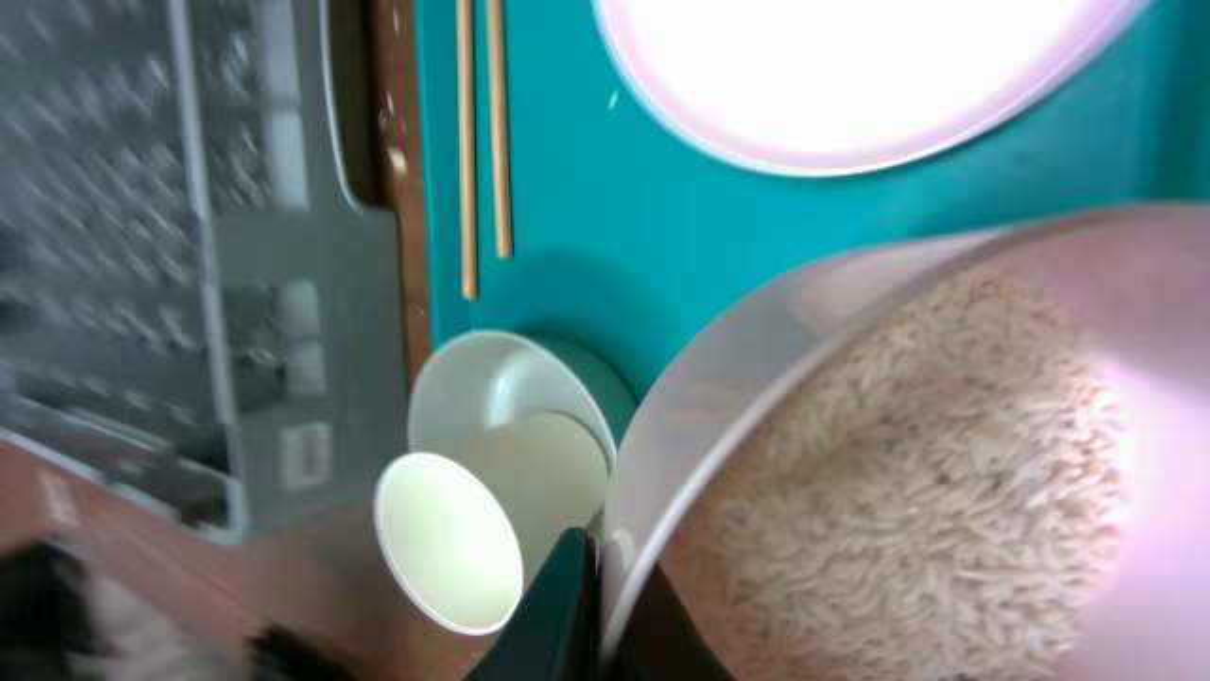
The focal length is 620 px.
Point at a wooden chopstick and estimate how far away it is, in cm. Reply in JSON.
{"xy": [501, 178], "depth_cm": 30.2}
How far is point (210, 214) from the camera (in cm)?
27.3
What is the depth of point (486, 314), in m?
0.327
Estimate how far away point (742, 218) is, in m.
0.250
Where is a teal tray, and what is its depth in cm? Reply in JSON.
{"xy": [656, 229], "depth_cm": 26.9}
